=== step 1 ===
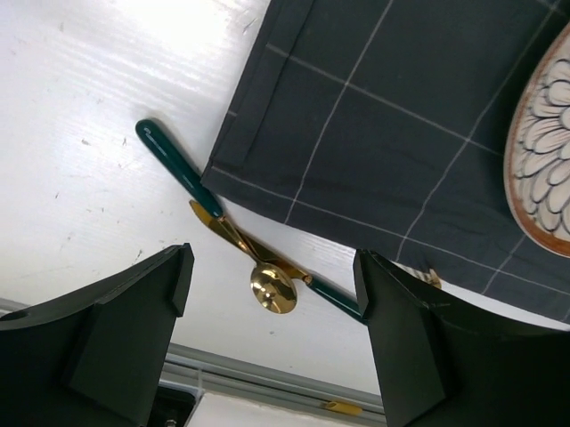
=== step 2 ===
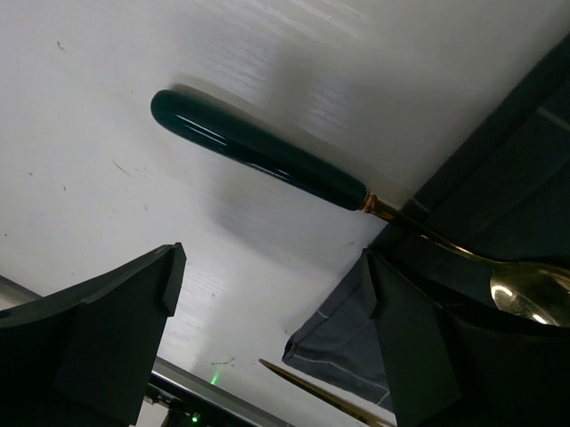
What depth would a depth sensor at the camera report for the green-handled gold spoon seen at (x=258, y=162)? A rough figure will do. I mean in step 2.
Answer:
It's roughly 13 centimetres from the lens.
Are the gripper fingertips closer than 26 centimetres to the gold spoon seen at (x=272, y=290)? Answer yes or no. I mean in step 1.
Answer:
Yes
